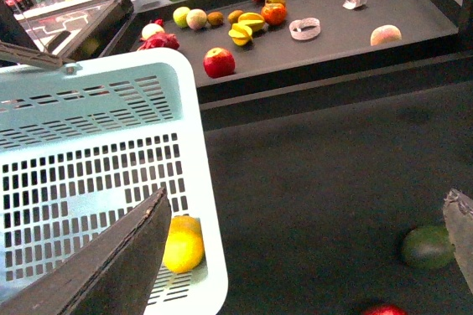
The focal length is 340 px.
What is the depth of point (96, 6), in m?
1.485
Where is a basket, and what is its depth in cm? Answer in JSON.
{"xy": [101, 131], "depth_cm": 51.0}
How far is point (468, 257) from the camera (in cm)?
8.8
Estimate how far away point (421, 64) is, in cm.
76.4
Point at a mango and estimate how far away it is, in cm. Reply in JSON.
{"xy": [184, 244], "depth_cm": 42.3}
